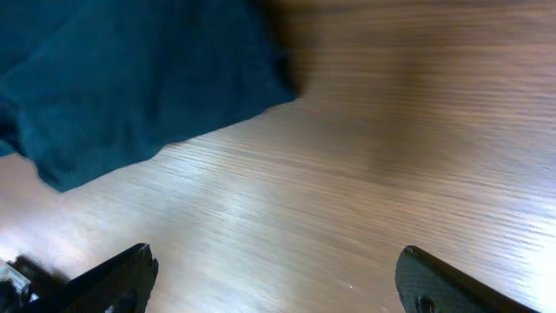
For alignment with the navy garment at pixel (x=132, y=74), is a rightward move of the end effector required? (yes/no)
no

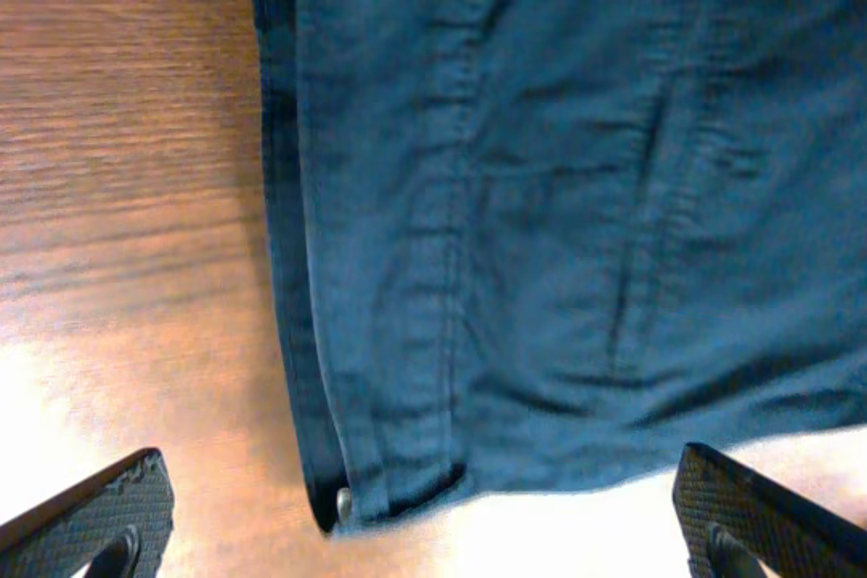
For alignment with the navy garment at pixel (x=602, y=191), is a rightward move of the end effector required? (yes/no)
yes

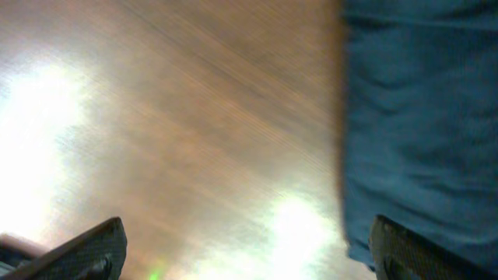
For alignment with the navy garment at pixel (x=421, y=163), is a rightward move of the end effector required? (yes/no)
yes

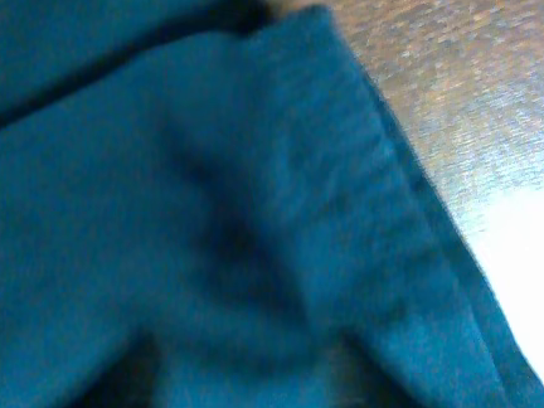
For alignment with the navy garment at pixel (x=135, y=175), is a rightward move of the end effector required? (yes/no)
no

